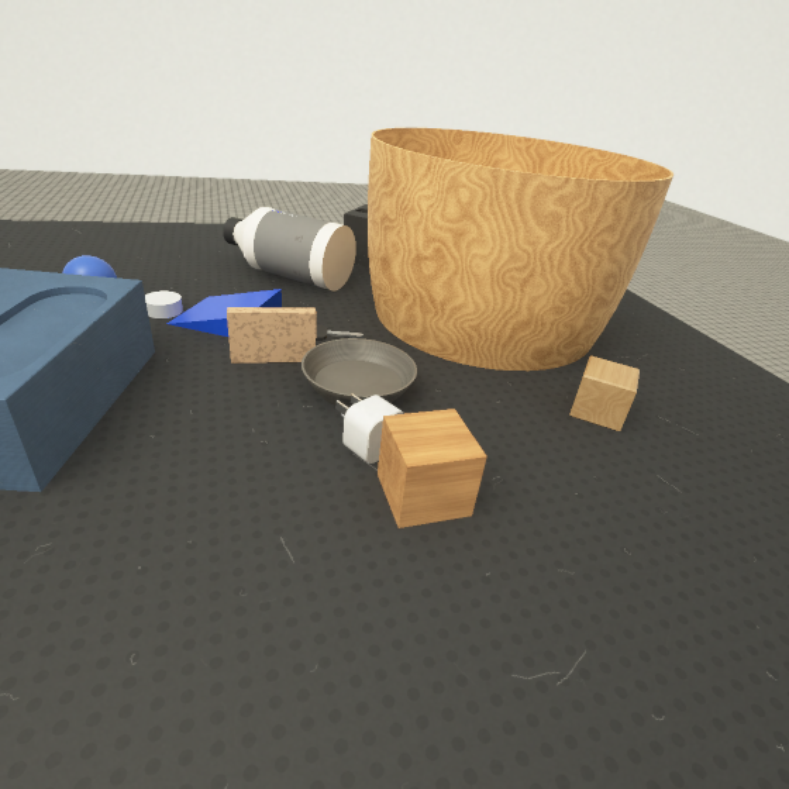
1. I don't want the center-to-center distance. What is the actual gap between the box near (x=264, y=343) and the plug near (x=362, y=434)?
9 cm
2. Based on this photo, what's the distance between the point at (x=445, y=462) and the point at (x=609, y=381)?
17 cm
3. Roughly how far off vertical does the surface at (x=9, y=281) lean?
90°
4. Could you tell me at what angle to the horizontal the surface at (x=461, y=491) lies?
90°
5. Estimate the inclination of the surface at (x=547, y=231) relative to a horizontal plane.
89°
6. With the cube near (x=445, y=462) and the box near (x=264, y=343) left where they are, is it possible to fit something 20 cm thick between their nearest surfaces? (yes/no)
No
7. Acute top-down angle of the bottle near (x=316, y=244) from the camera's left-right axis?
26°
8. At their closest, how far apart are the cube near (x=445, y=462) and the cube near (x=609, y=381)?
12 cm
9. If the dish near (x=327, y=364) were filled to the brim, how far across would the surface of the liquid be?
8 cm
